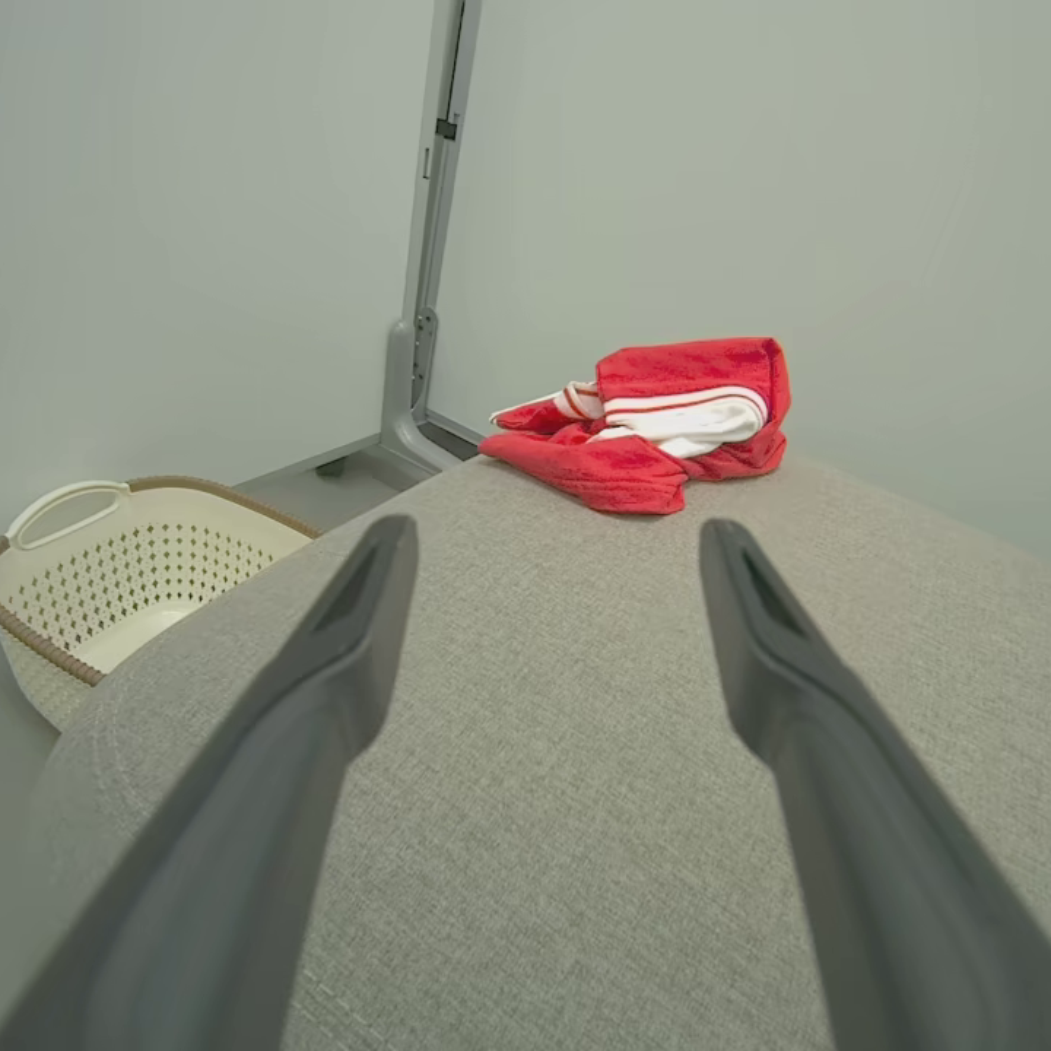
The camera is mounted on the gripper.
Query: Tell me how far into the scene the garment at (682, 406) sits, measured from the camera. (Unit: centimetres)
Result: Around 46.0 centimetres.
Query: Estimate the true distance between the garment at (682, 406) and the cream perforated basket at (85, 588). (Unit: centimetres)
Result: About 61.7 centimetres.
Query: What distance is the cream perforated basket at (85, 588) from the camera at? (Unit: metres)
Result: It's 0.700 metres away.
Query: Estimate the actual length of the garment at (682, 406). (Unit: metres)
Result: Somewhere around 0.201 metres.
